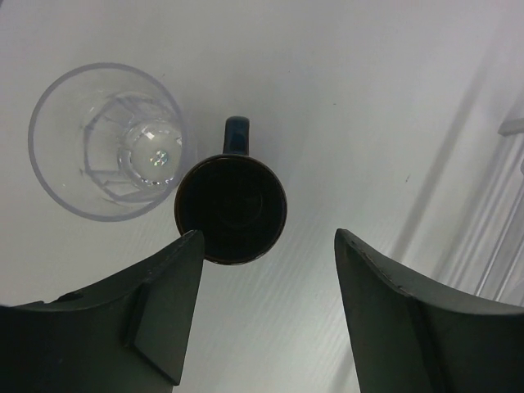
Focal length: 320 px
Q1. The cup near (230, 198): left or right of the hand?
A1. Left

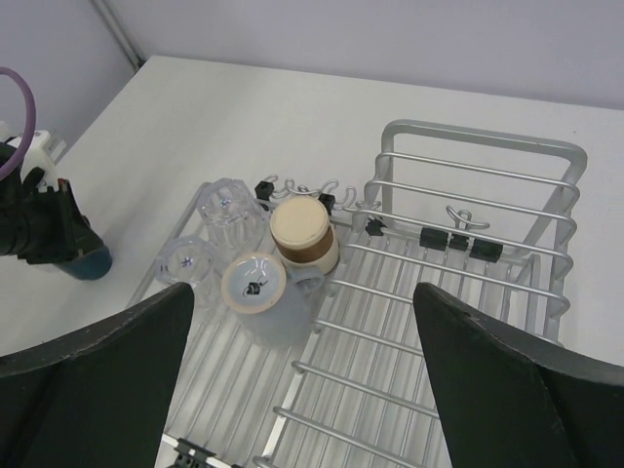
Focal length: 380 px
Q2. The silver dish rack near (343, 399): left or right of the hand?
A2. Right

